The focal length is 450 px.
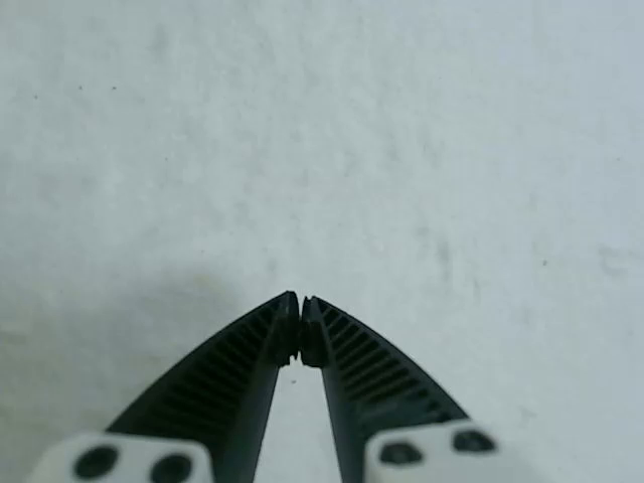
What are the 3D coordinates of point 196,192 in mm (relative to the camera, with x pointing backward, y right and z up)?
(-168, -51, 18)

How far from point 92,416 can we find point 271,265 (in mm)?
75

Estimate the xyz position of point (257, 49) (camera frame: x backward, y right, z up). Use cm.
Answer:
(-18.7, -3.2, 7.9)

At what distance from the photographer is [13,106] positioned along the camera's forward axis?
6.15 inches

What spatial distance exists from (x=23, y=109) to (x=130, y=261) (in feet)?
0.211

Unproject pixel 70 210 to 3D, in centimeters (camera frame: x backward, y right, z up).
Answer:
(-15.5, -9.0, 1.1)

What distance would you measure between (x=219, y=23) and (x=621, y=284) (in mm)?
220

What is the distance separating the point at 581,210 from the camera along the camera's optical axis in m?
0.223

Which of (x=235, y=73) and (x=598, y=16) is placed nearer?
(x=235, y=73)

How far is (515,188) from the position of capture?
8.39 inches

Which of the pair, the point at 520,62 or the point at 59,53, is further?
the point at 520,62

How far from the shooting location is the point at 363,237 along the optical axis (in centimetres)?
18.6

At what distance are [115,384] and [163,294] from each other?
1.27 inches

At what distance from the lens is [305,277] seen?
0.575ft

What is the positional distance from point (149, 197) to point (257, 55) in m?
0.074

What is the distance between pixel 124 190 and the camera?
16.1 centimetres

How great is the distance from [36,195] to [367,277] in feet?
0.398

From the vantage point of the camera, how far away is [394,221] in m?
0.192

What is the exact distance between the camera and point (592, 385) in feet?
0.681

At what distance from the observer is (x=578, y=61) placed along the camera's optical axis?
0.240 meters
